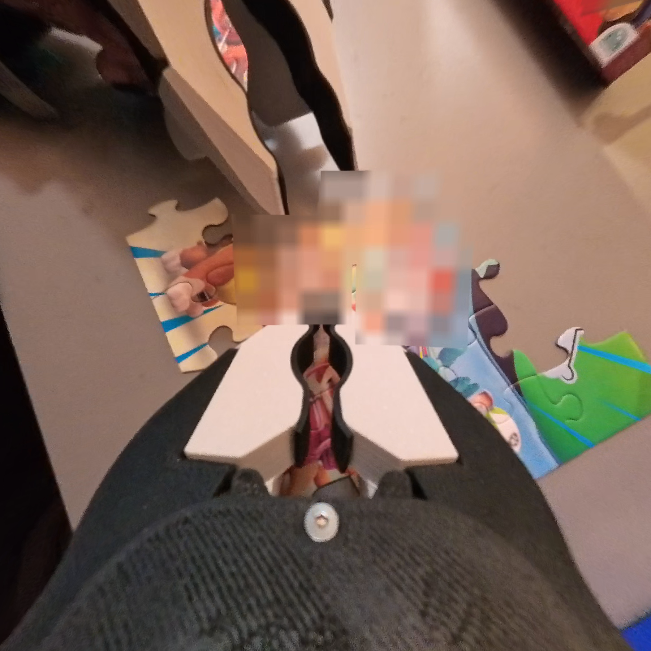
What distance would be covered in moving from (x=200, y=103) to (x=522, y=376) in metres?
0.194

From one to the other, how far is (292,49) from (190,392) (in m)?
0.149

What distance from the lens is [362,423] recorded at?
0.072 meters

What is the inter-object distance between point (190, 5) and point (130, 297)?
0.132 m

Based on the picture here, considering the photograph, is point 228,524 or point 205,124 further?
point 205,124

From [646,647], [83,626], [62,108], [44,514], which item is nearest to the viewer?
[83,626]

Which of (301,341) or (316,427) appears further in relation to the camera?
(316,427)

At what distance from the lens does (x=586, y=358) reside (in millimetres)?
164

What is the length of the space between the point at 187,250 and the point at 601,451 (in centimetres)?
25.2

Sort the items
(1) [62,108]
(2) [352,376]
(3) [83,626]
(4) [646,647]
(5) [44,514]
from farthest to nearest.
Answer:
(5) [44,514] → (1) [62,108] → (4) [646,647] → (2) [352,376] → (3) [83,626]

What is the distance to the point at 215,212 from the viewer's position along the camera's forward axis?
173 mm

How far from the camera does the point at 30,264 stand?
166 mm

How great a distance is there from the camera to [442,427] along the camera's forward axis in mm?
71

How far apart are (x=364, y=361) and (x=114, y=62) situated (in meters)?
0.198

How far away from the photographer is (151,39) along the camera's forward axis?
3.45 inches

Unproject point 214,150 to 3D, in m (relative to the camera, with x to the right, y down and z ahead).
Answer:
(-0.042, -0.066, 0.108)

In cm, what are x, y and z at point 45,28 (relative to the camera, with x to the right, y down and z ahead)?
(-18.2, -19.3, 18.5)

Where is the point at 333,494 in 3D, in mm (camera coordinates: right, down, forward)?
(4, 87, 151)

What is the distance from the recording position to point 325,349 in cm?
16.2

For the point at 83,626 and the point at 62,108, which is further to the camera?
the point at 62,108

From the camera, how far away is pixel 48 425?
153mm

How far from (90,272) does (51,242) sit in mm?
31

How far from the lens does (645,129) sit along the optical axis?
187 millimetres
